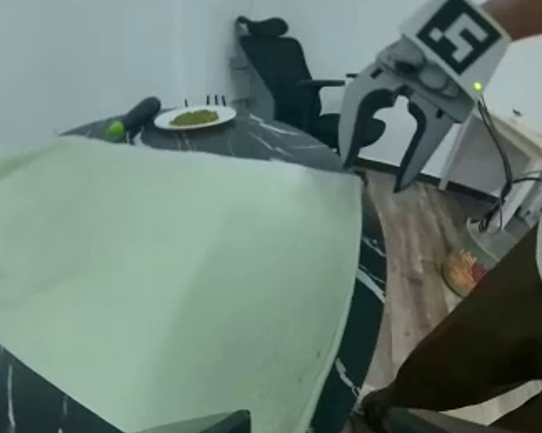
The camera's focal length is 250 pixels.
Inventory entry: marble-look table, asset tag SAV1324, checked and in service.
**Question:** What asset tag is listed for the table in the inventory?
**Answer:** SAV1324

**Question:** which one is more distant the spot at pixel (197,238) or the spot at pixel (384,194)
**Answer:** spot at pixel (384,194)

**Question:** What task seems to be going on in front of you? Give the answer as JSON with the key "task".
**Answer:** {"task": "spreading or folding a cloth on a table"}

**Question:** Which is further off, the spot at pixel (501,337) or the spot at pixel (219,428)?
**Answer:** spot at pixel (501,337)

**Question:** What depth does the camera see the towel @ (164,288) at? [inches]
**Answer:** 6.7

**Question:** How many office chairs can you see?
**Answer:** Just one

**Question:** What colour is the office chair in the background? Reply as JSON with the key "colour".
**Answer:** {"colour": "black"}

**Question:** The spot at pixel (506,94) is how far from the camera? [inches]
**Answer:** 50.5

